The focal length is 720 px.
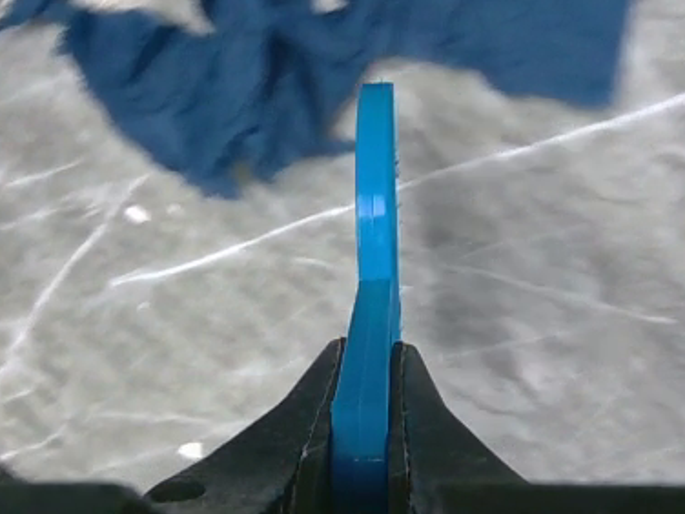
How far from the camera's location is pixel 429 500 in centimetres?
3.3

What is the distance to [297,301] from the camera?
0.949 feet

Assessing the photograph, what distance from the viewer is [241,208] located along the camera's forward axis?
280mm

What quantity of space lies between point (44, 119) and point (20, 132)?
0.44 inches

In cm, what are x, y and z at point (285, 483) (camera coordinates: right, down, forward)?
(-0.6, 2.4, 7.6)

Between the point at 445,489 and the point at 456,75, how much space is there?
0.238 metres

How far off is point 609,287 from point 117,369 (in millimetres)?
205

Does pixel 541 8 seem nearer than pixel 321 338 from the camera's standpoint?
Yes

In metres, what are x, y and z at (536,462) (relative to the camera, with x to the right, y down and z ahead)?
(0.083, 0.088, 0.300)

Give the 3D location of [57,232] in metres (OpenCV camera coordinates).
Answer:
(-0.112, -0.010, 0.292)

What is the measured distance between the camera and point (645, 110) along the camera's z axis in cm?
25.1

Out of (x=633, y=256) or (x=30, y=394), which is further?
(x=30, y=394)

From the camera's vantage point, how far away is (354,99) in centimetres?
26.2

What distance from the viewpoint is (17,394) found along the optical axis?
0.318m

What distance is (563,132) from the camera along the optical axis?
0.257 m

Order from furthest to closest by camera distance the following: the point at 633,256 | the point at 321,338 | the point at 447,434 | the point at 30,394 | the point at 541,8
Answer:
the point at 30,394 → the point at 321,338 → the point at 633,256 → the point at 541,8 → the point at 447,434

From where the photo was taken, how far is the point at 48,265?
0.297 metres

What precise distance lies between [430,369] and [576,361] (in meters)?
0.059

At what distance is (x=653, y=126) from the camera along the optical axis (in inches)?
9.93

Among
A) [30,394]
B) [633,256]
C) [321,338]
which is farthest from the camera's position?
[30,394]

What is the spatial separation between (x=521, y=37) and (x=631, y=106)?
0.155 ft

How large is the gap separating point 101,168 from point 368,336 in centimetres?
18.4

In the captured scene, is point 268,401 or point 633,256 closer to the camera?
point 633,256
